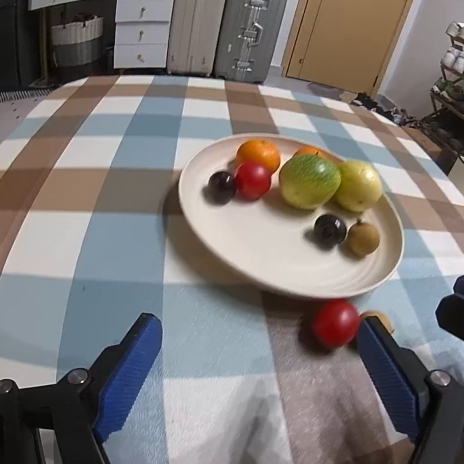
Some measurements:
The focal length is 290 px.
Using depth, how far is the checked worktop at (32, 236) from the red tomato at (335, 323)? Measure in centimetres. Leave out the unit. 22.3
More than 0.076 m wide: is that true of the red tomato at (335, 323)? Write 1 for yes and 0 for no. 0
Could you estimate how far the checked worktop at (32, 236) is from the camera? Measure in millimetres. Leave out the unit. 169
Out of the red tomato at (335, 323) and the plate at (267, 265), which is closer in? red tomato
